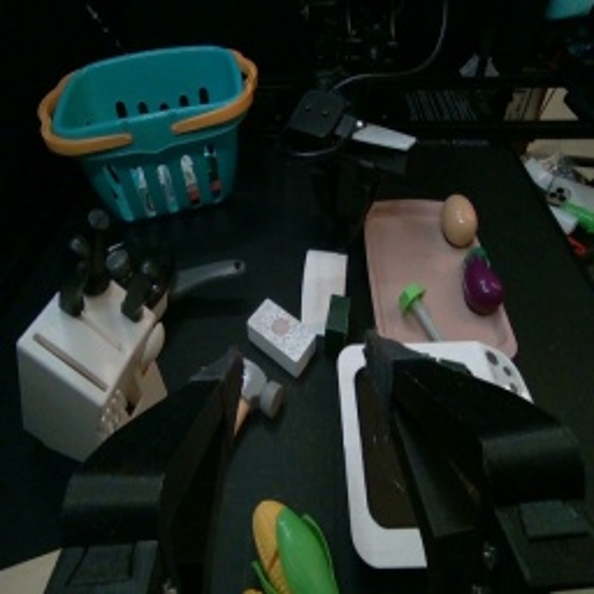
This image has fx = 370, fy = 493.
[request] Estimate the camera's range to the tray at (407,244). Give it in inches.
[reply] 19 in
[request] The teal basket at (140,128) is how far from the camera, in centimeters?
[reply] 43 cm
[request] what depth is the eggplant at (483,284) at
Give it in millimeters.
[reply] 395 mm
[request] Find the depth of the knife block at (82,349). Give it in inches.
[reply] 10 in
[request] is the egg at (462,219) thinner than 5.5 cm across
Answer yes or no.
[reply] yes
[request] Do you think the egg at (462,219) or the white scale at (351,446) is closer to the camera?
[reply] the white scale
